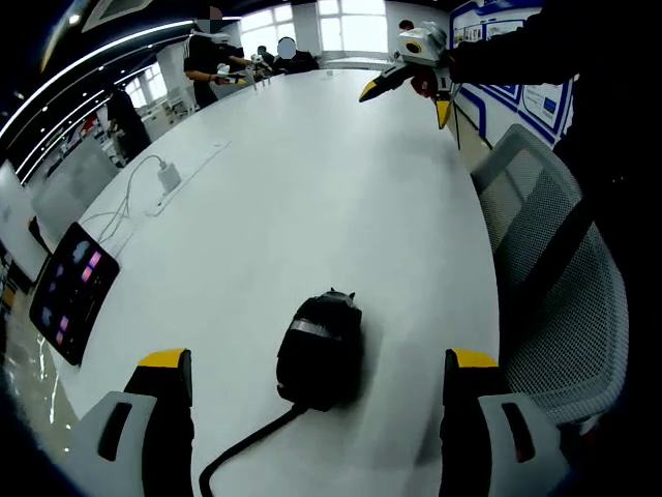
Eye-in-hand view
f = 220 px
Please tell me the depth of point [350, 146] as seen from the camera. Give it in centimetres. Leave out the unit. 42.4
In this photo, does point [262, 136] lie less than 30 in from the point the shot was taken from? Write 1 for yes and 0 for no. 1
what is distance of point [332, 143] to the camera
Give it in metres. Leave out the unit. 0.435
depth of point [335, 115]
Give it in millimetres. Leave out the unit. 549
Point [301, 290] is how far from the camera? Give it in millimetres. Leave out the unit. 242
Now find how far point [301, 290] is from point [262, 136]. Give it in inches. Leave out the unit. 17.8
